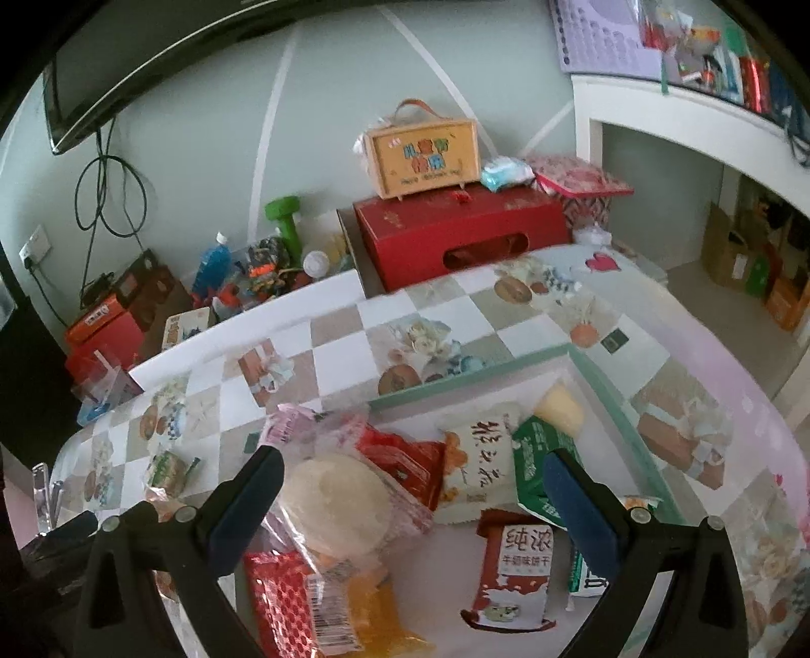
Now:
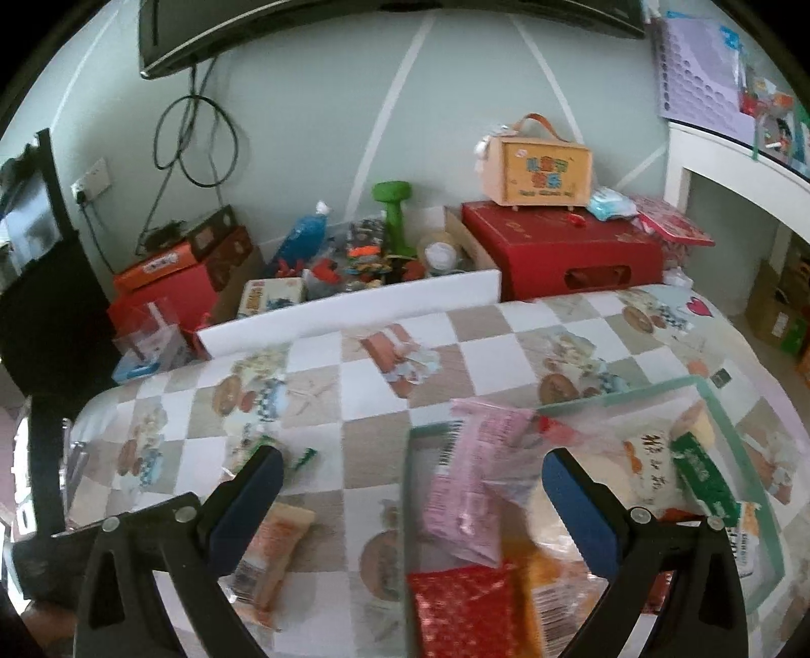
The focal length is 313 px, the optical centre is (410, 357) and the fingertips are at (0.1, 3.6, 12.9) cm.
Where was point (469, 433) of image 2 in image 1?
[264, 436]
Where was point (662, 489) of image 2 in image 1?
[494, 483]
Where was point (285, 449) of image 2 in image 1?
[179, 460]
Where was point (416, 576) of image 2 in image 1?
[249, 558]
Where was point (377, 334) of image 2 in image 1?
[251, 352]
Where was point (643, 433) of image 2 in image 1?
[477, 420]
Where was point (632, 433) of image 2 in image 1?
[465, 420]
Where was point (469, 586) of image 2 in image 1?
[281, 569]
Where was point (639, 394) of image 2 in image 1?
[485, 374]
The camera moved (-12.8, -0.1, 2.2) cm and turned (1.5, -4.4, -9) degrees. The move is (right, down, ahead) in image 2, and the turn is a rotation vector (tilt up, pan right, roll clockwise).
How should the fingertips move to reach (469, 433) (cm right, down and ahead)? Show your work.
In image 1: (264, 436)
Lens distortion: too large to triangulate
Depth ≈ 17.9 cm
Right of the camera ≈ 3.5 cm
Down from the camera ≈ 4.5 cm
Offset = (right, down, depth) − fingertips = (3.5, 4.5, 17.9) − (0.1, 3.6, 12.9) = (3.4, 0.9, 5.0) cm
Between the fingers? no
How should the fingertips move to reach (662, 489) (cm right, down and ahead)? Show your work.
In image 1: (494, 483)
Lens distortion: too large to triangulate
Depth ≈ 15.6 cm
Right of the camera ≈ 18.4 cm
Down from the camera ≈ 9.6 cm
Offset = (right, down, depth) − fingertips = (18.4, 9.6, 15.6) − (0.1, 3.6, 12.9) = (18.3, 6.0, 2.7) cm
Between the fingers? no
